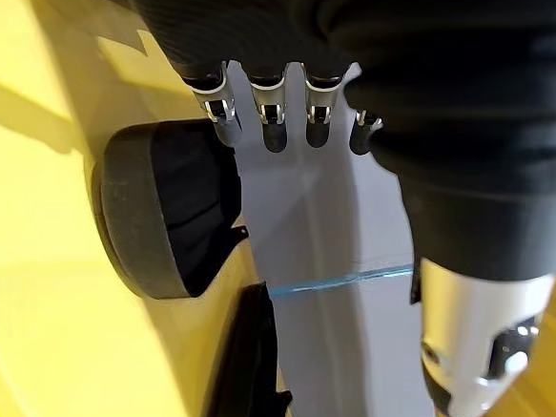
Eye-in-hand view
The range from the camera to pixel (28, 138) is 0.153 m.
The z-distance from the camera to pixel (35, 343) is 0.134 m.
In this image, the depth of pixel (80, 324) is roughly 0.159 m.
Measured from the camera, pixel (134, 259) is 0.185 m away.
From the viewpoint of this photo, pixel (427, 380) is 0.076 m away.
